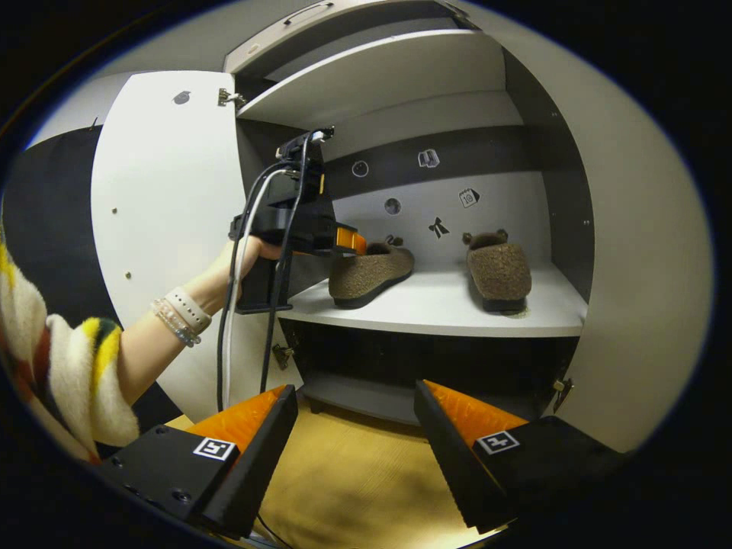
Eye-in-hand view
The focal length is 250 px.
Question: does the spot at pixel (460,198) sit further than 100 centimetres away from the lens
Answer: no

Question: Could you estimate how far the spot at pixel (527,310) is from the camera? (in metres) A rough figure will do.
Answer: Estimated at 0.24 metres.

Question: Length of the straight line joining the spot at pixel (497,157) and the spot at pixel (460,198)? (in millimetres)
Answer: They're about 133 millimetres apart.

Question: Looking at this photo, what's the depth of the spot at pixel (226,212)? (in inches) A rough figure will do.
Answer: 13 inches.

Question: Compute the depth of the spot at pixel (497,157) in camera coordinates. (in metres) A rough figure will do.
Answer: The depth is 0.38 metres.

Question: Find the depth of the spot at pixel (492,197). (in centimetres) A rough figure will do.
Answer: Approximately 42 centimetres.

